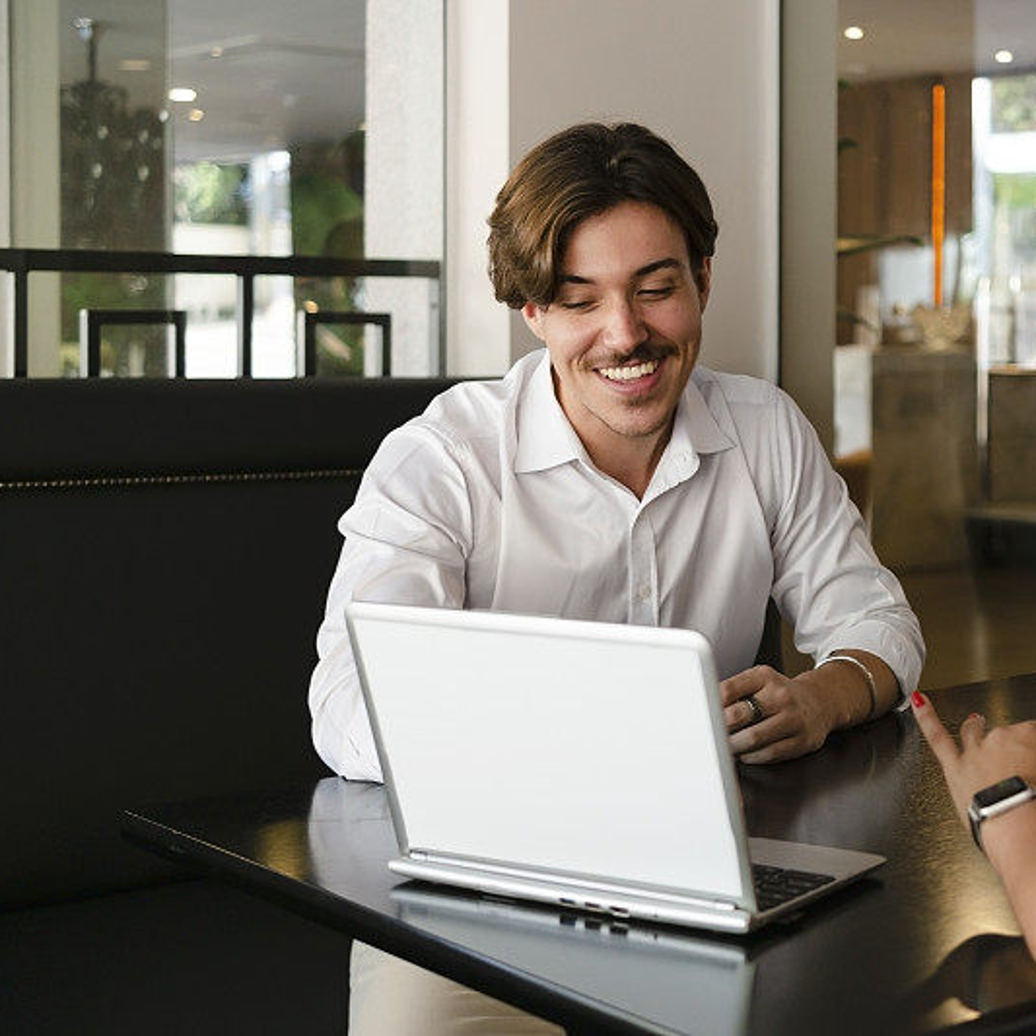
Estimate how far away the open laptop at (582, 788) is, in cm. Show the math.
Edges: (392, 815), (883, 859)
True span ≈ 34.1 cm
Span in pixels = sqrt((883 - 392)^2 + (859 - 815)^2) = 493 px
Focal length ≈ 1850 px
Depth = focal length * true span / span in pixels = 1850 * 34.1 / 493 = 128.0 cm
